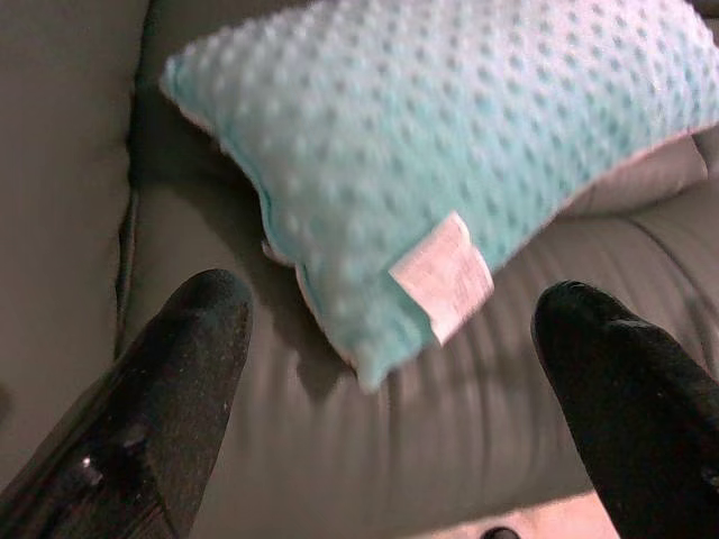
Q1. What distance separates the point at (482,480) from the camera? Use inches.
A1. The depth is 11.9 inches.

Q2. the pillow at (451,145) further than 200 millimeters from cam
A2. Yes

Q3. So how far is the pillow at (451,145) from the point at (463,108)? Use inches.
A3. My estimate is 1.1 inches.

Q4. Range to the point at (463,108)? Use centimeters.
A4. The camera is 26.4 centimeters from the point at (463,108).

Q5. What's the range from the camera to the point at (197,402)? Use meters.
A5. The camera is 0.073 meters from the point at (197,402).

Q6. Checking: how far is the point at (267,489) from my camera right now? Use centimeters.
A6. Its depth is about 26.0 centimeters.

